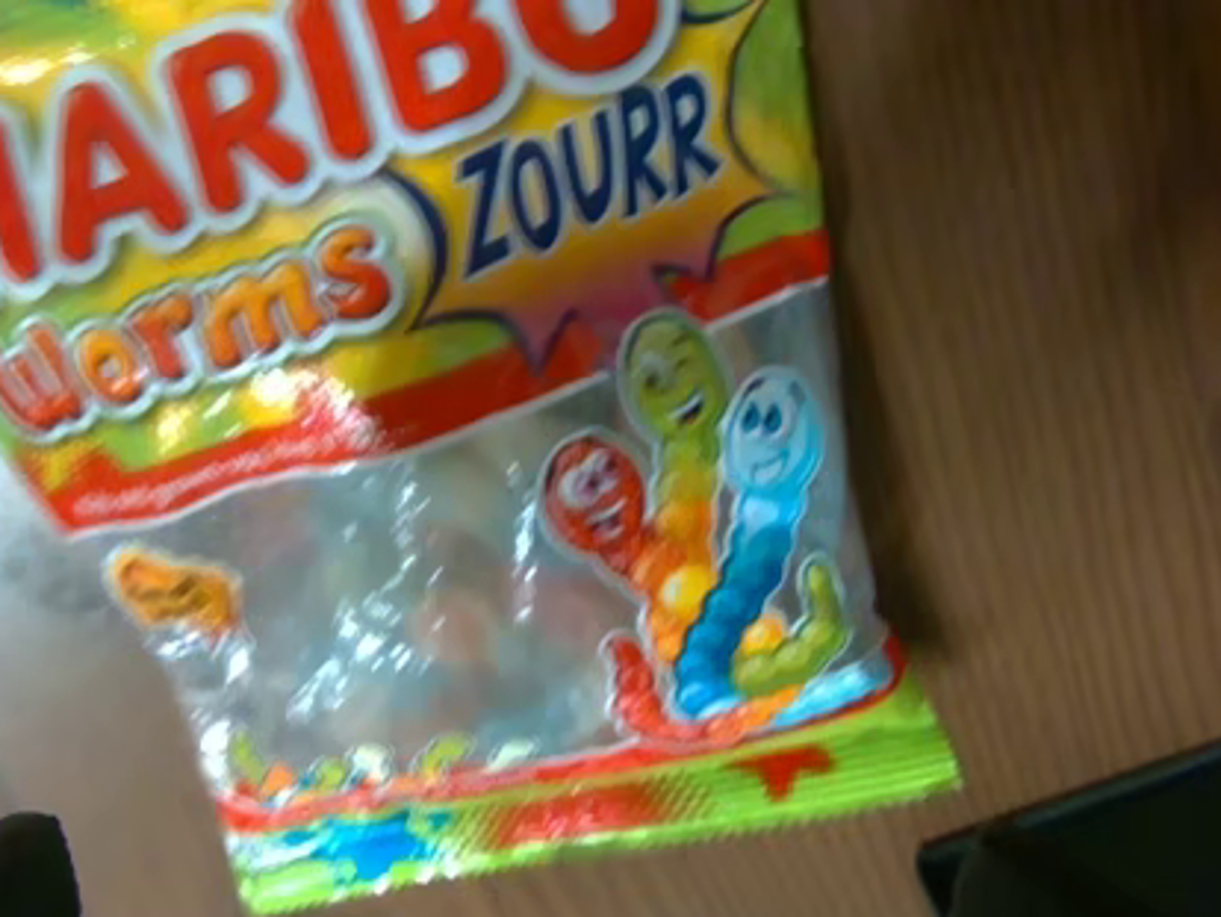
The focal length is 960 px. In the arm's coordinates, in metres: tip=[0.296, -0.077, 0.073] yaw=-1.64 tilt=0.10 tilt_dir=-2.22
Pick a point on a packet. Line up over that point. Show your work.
Packet: at (343, 269)
Spot straight below the gripper: (470, 571)
Offset right in the image ≈ -0.016 m
Offset up in the image ≈ 0.045 m
Image right, in the arm's axes = (cos(yaw), sin(yaw)) = (cos(-1.64), sin(-1.64)) = (-0.069, -0.998)
Image up, in the arm's axes = (-sin(yaw), cos(yaw)) = (0.998, -0.069)
Move = offset right · image right + offset up · image up = -0.016 · (-0.069, -0.998) + 0.045 · (0.998, -0.069) = (0.046, 0.013) m
Goal = tip + move = (0.296, -0.077) + (0.046, 0.013) = (0.342, -0.064) m
Length of the move = √(0.046² + 0.013²) = 0.048 m
Lined up before the move (within 0.02 m)? 0.048 ≥ 0.02, so no
